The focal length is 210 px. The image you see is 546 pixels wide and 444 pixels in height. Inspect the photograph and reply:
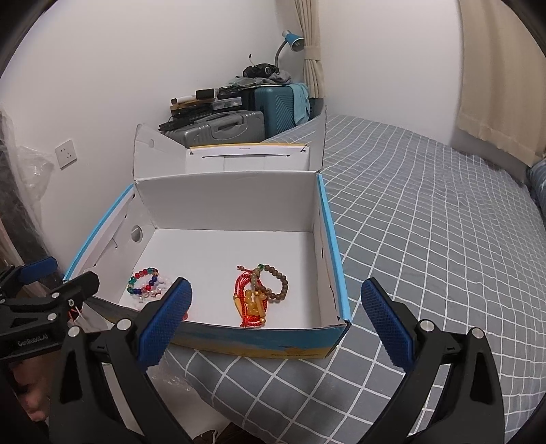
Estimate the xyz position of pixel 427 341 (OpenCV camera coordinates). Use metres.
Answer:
(0.053, 0.042, 0.052)

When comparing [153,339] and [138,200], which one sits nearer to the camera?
[153,339]

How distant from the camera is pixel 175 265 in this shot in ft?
1.06

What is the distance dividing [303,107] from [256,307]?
1134 millimetres

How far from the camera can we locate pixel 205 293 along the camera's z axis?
0.28 meters

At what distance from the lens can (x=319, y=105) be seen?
1.21m

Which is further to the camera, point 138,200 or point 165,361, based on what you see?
point 138,200

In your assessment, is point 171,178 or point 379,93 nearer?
point 171,178

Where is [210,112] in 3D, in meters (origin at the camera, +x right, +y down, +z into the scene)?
(-0.305, -0.491, 0.808)

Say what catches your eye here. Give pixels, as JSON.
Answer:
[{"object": "brown bead bracelet", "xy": [278, 283]}]

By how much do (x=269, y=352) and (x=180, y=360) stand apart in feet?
0.42

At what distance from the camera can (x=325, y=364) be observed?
201 millimetres

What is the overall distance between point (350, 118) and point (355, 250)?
3.378ft

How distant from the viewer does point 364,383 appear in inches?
6.84

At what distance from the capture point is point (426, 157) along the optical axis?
75.7 centimetres

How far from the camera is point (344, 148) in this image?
2.660 ft

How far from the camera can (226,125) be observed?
774 millimetres

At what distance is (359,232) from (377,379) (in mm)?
270
